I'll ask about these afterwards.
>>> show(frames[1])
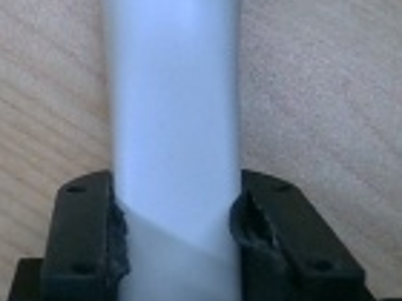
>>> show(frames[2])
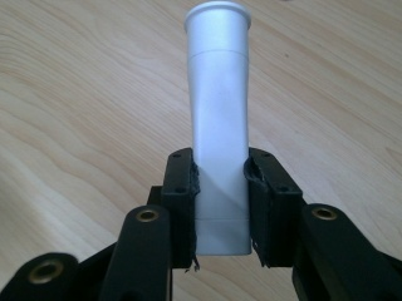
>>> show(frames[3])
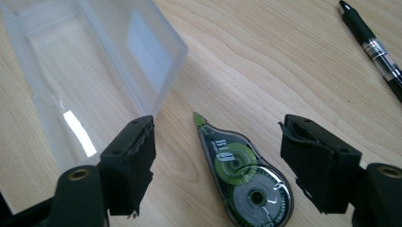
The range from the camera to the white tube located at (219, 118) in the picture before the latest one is 86 mm.
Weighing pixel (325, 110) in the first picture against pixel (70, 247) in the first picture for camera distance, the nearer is pixel (70, 247) in the first picture.
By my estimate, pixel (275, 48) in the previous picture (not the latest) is 263 mm from the camera.
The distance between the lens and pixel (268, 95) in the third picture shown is 184 mm.
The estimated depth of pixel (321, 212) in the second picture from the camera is 70 mm.
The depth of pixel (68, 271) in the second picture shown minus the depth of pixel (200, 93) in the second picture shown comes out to -32 mm.
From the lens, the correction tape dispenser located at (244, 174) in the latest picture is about 145 mm away.
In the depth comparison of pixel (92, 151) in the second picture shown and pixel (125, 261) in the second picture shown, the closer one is pixel (125, 261) in the second picture shown.
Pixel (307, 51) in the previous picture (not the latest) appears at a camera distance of 262 mm.
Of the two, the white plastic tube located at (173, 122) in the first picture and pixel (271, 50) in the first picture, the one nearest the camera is the white plastic tube located at (173, 122) in the first picture.
